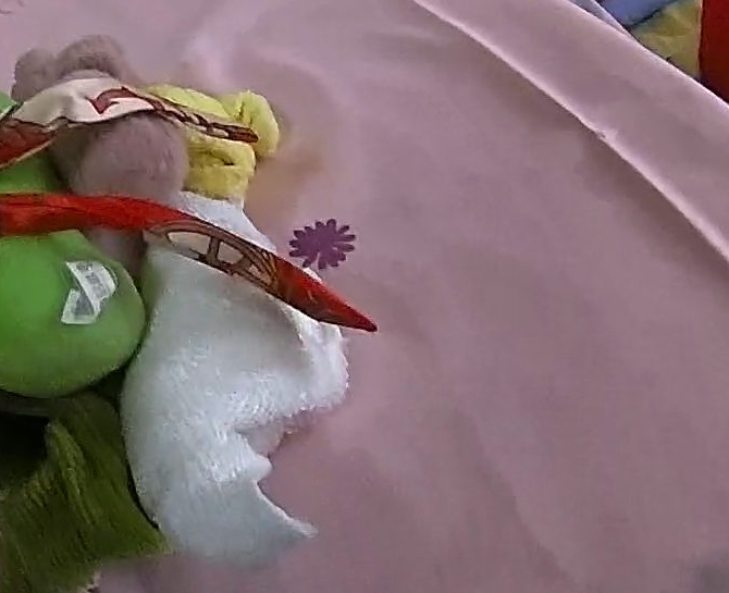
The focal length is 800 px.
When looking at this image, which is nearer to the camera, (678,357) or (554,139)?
(678,357)

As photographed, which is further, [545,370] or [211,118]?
[211,118]

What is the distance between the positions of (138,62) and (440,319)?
0.795ft

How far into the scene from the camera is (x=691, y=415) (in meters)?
0.24

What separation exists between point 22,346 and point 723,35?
44.2 cm

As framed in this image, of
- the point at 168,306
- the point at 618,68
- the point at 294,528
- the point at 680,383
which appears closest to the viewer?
the point at 294,528

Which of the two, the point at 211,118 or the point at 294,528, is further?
the point at 211,118

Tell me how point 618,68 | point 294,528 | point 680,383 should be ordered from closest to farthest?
point 294,528 → point 680,383 → point 618,68

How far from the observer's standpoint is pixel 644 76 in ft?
1.12

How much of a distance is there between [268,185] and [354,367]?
10.1 centimetres

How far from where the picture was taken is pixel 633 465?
0.24 meters

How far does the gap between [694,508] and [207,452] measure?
0.476 ft

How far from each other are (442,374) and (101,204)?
12.2 centimetres

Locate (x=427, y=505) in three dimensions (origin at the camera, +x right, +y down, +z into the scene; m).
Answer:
(0.020, 0.062, 0.240)

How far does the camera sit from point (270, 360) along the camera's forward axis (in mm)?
223

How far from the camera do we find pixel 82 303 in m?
0.21

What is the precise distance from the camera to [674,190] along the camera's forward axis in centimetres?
29.9

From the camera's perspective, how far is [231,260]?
221mm

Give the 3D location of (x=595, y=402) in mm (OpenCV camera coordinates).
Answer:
(75, 31, 251)

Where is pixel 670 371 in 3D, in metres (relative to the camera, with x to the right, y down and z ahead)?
(0.102, 0.021, 0.254)

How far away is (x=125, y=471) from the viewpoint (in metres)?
0.21

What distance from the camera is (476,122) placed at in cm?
33.9

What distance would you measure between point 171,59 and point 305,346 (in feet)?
0.80
